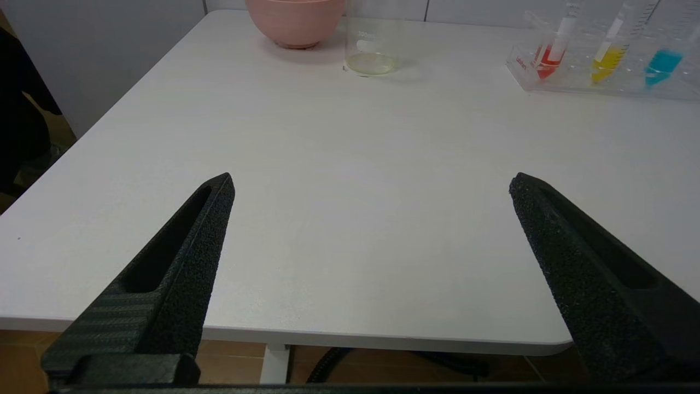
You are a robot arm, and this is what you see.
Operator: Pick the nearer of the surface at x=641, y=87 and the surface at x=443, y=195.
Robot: surface at x=443, y=195
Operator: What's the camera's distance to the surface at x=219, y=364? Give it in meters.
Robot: 0.888
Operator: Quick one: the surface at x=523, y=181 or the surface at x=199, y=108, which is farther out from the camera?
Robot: surface at x=199, y=108
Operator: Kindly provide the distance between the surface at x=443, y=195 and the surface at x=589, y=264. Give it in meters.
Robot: 0.230
